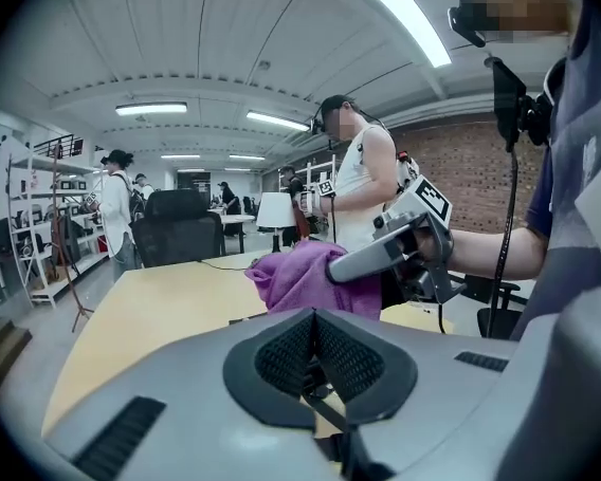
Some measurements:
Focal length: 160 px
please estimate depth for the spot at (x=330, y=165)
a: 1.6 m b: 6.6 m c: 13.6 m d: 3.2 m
d
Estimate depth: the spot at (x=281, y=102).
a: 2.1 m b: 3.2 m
a
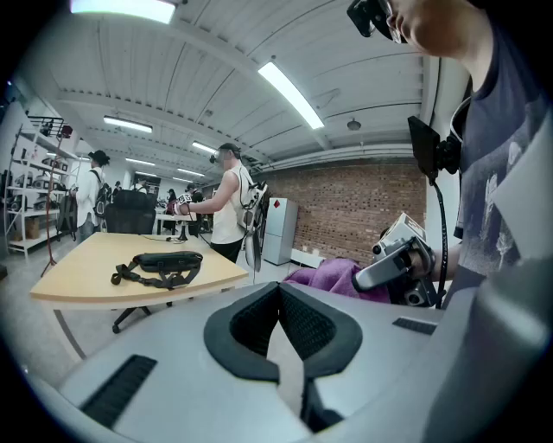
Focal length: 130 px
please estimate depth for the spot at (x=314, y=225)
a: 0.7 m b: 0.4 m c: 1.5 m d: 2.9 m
d
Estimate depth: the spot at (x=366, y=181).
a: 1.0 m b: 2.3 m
b
